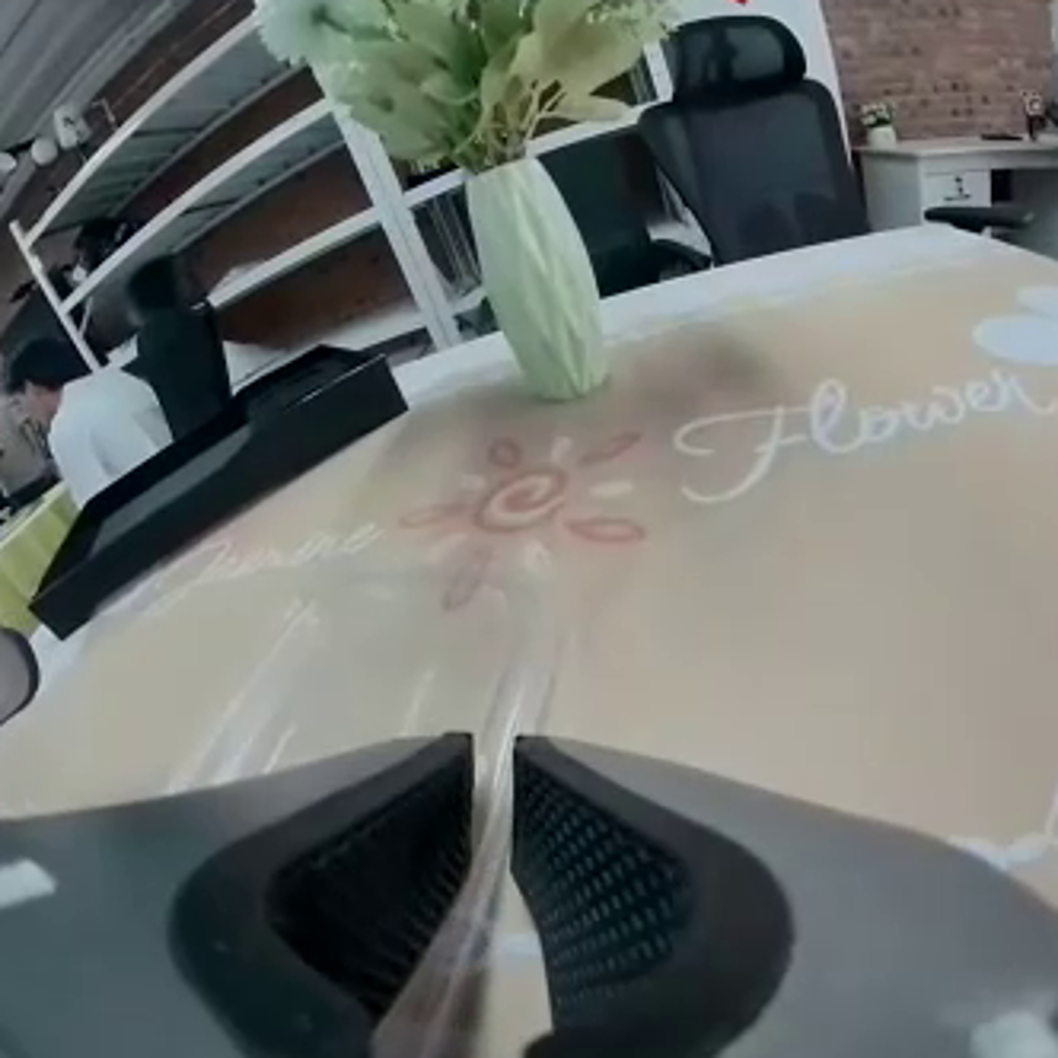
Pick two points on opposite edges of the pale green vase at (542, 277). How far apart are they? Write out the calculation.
Physical span ≈ 5.5 cm
Edge pixels: (487, 296), (590, 262)
Apparent span = √((590 − 487)² + (296 − 262)²) = 108 px
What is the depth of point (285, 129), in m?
1.386
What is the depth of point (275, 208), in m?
2.142
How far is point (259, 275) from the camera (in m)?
1.778
